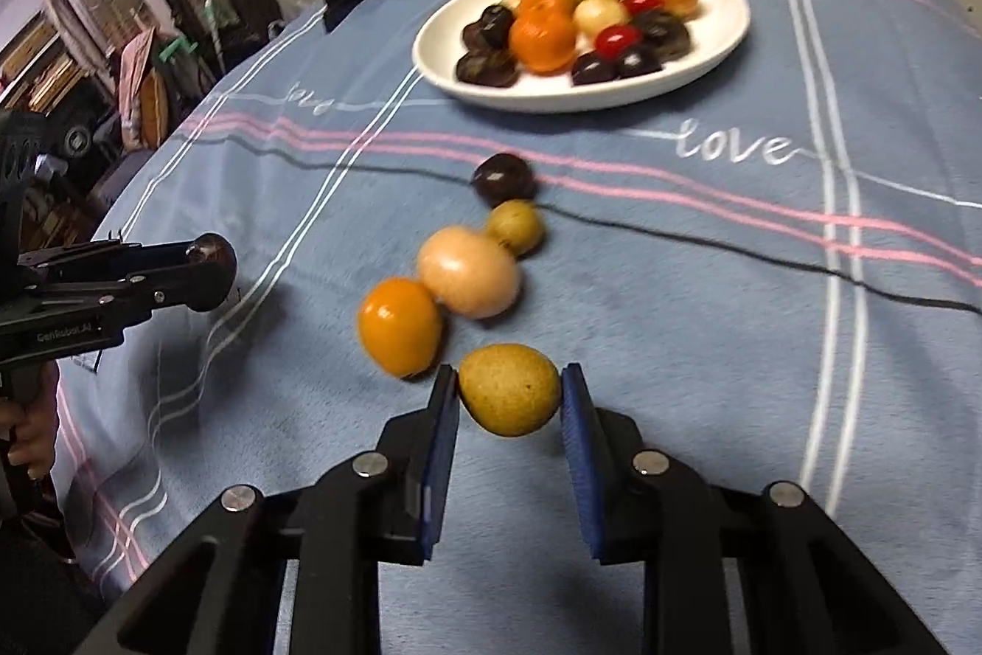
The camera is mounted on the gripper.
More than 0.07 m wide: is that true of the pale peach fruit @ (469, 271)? no
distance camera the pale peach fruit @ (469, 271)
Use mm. 183 mm
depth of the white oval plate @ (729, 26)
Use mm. 259 mm
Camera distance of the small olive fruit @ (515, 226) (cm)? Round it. 21 cm
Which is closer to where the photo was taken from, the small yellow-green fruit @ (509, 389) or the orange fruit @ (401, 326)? the small yellow-green fruit
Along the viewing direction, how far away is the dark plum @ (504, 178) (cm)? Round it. 23 cm
